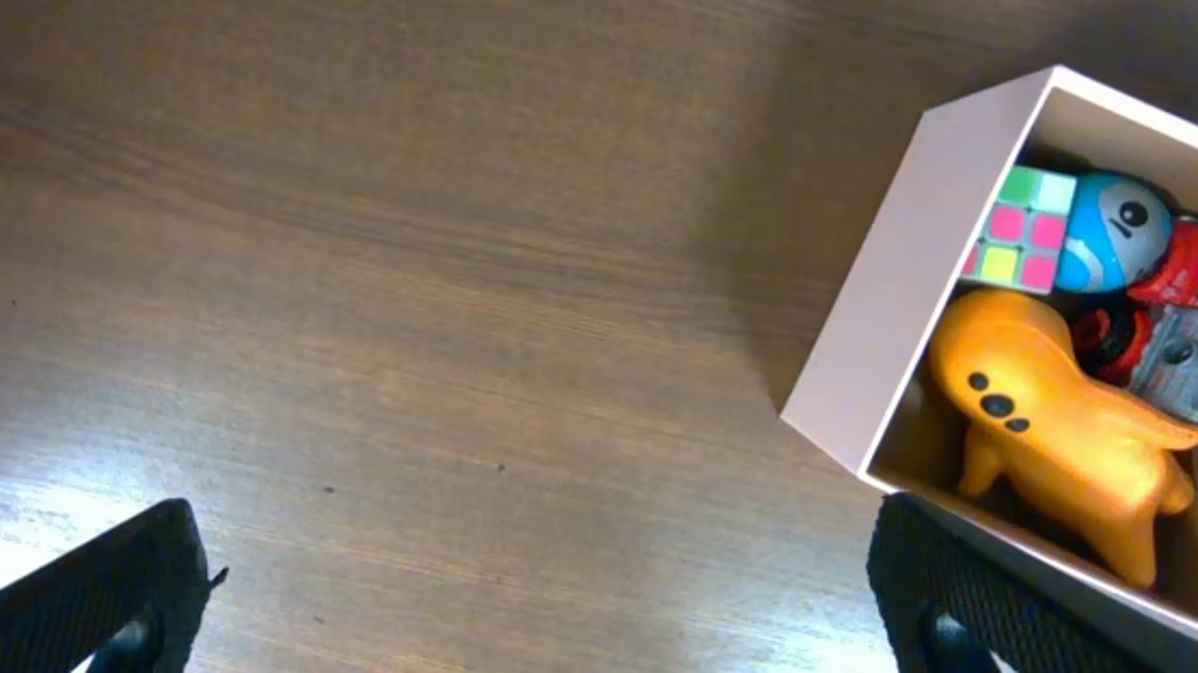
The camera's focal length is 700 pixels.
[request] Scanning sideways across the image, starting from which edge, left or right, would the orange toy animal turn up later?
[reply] Left
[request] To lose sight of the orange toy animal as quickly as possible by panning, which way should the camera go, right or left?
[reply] Left
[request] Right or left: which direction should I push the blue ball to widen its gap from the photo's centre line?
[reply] Right
